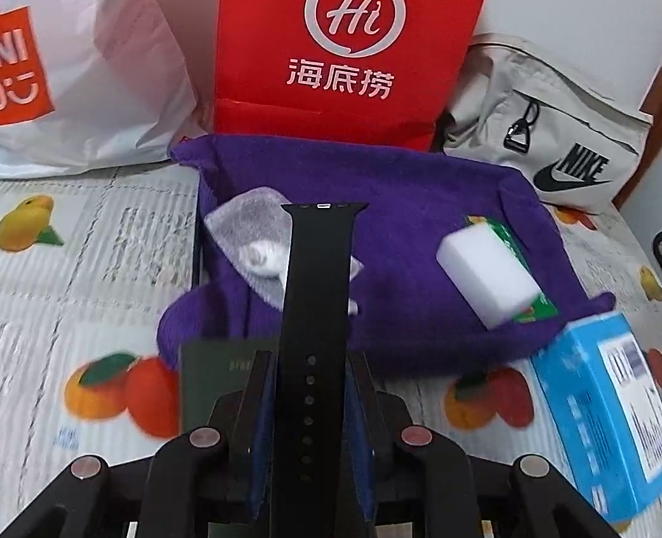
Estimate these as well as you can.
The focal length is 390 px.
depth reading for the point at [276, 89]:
32.6 centimetres
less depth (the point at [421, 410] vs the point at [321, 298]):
the point at [321, 298]
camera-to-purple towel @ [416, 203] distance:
36.7 centimetres
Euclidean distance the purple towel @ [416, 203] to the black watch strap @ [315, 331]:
27.4 centimetres
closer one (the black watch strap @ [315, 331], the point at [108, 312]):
the black watch strap @ [315, 331]
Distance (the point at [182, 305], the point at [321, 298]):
11.5 centimetres
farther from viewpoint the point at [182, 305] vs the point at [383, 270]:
the point at [383, 270]
